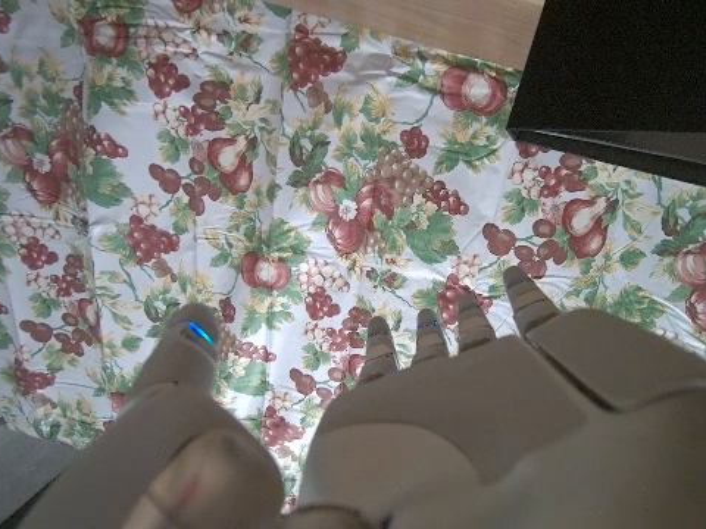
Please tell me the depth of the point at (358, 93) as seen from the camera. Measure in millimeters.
About 501 mm.

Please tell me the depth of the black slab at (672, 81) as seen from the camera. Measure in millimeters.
About 153 mm.

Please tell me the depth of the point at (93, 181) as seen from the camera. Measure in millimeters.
About 595 mm.

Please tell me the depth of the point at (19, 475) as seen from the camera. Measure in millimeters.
About 1257 mm.

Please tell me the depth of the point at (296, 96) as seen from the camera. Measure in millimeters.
About 522 mm.

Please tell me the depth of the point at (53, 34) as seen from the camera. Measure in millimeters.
About 595 mm.

